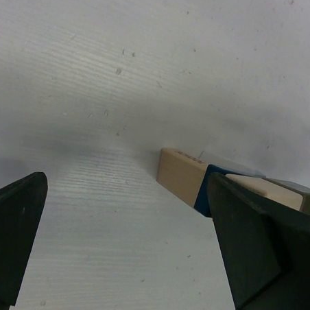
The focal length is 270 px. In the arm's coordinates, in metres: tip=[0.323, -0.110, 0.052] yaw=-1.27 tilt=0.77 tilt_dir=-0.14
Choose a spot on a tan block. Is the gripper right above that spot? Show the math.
Tan block: pixel (179, 175)
Going straight down, the gripper lands at: (94, 166)
Gap right in the image ≈ 0.056 m
Gap up in the image ≈ -0.005 m
Image right, in the arm's axes = (cos(yaw), sin(yaw)) = (cos(-1.27), sin(-1.27)) = (0.296, -0.955)
Image up, in the arm's axes = (-sin(yaw), cos(yaw)) = (0.955, 0.296)
Move = gap right × image right + gap up × image up = 0.056 × (0.296, -0.955) + (-0.005) × (0.955, 0.296) = (0.012, -0.055) m
Goal = tip + move = (0.323, -0.110) + (0.012, -0.055) = (0.335, -0.165) m
Distance to move = √(0.012² + (-0.055)²) = 0.056 m
Lined up (within 0.02 m)? 0.056 ≥ 0.02, so no
